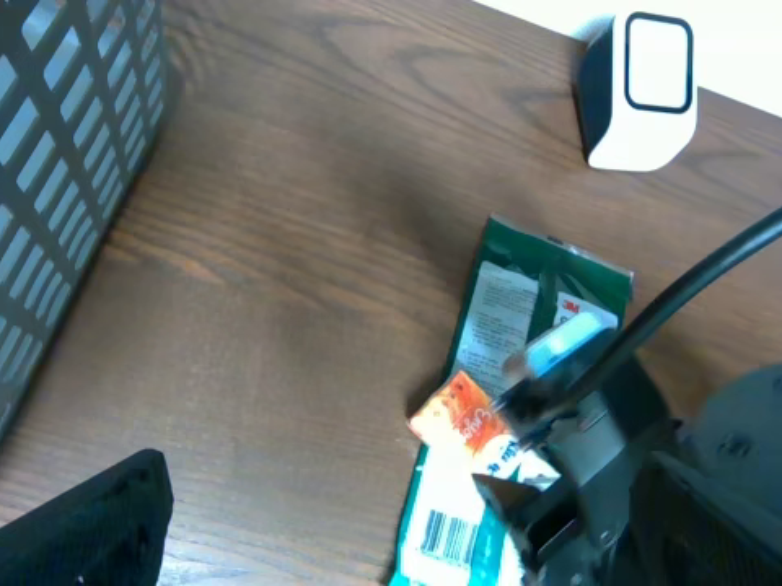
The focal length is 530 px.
The forward distance from the fingertips along the gripper's axis to the printed barcode seen at (x=450, y=536) is 18.3 centimetres.
For a straight-on approach to the printed barcode seen at (x=450, y=536), shift the end effector 3.6 centimetres to the right and 23.9 centimetres down.
